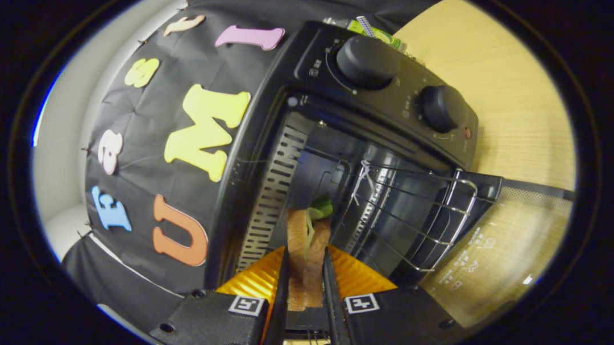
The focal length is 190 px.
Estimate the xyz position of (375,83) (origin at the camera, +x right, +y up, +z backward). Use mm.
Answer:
(36, 55, -84)

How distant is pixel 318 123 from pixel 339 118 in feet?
0.04

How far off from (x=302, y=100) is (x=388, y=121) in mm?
49

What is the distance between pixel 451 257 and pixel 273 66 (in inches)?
8.52

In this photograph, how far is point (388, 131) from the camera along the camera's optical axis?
10.1 cm

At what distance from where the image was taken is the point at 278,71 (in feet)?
0.28

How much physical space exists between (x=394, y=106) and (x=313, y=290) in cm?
15.0

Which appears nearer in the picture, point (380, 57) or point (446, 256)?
point (380, 57)

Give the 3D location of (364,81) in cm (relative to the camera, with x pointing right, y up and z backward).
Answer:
(3.0, 5.5, -8.4)

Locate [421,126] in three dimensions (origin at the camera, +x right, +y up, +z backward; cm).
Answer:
(7.2, 3.4, -9.8)

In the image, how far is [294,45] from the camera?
0.268ft

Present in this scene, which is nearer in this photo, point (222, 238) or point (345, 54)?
point (345, 54)

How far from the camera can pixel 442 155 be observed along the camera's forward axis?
0.348 ft

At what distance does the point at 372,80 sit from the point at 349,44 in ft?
0.09

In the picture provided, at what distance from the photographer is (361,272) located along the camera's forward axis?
0.09 meters

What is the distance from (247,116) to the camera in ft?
0.29

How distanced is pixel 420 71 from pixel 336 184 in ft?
0.92

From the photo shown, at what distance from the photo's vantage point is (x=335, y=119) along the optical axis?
97 millimetres

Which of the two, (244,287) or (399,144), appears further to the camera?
(399,144)

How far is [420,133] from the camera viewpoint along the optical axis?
0.322 ft

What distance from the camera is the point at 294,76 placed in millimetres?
85
